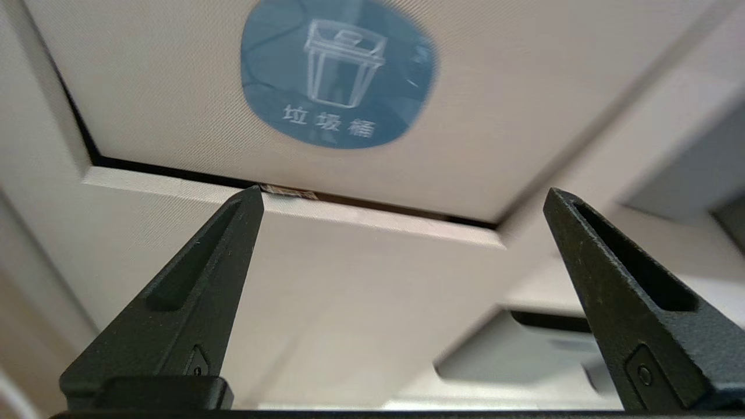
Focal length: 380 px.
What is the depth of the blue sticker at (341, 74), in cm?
19.6
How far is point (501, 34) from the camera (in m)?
0.18
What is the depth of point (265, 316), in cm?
38.9
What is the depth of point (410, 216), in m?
0.30
